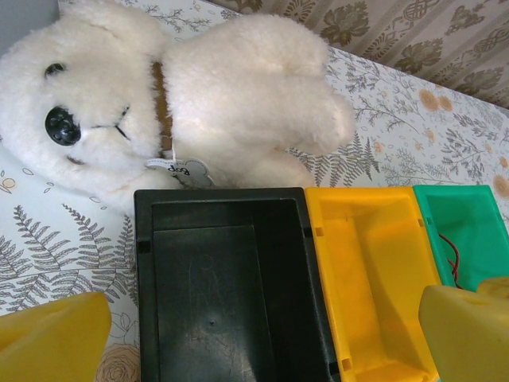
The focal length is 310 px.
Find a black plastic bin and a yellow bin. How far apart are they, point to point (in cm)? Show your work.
Black plastic bin: at (232, 305), depth ≈ 25.8 cm
Yellow bin: at (374, 250), depth ≈ 30.9 cm
Gap in the image plane ≈ 14.2 cm
Depth gap = 30.9 - 25.8 = 5.1 cm
Total distance = √(gap in the image plane² + depth gap²) = √(14.2² + 5.1²) = 15.1 cm
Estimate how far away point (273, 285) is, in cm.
25.5
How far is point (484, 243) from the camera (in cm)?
32.7
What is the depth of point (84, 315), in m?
0.084
